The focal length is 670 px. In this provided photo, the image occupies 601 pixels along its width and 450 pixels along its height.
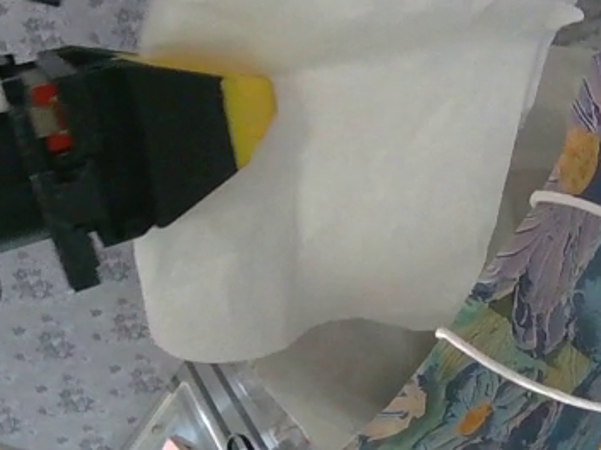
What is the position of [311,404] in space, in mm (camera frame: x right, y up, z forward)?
(5, -80, 296)

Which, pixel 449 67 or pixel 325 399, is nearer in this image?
pixel 449 67

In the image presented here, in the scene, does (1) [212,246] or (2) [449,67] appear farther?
(1) [212,246]

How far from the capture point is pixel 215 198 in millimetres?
274

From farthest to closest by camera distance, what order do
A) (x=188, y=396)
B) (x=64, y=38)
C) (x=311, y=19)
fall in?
(x=188, y=396), (x=64, y=38), (x=311, y=19)

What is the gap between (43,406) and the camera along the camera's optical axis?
79.0cm

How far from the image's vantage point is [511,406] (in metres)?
0.313

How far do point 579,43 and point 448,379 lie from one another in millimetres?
481

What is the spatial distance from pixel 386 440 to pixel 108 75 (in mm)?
183

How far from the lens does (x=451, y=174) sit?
0.279 metres

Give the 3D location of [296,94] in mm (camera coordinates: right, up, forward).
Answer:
(-2, 51, 263)

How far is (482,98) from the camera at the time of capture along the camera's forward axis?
0.264 m

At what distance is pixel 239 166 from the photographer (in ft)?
0.809

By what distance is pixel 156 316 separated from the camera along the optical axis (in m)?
0.300

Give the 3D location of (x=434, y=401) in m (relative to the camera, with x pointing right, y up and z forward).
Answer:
(0.056, -0.074, 0.281)

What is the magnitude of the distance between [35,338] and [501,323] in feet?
2.012

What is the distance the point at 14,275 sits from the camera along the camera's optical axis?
709mm

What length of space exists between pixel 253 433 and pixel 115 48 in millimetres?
427

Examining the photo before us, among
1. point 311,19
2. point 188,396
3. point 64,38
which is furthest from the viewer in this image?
point 188,396

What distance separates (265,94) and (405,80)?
2.20 inches

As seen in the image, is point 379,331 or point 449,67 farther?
point 379,331

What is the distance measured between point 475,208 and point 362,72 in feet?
0.252

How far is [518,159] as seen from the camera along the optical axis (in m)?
0.304
